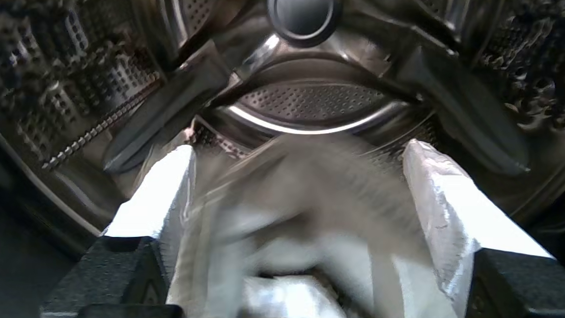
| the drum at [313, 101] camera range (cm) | 60.1 |
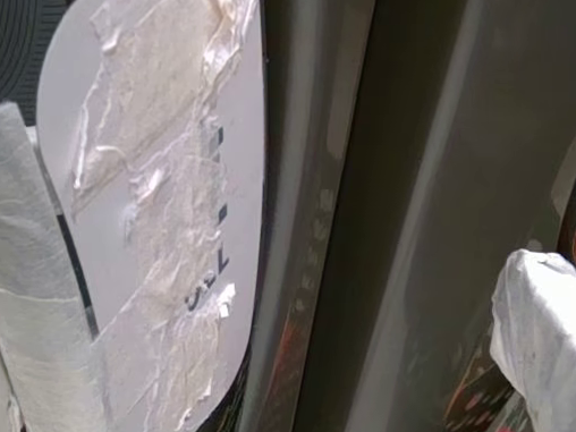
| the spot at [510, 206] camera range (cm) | 27.3 |
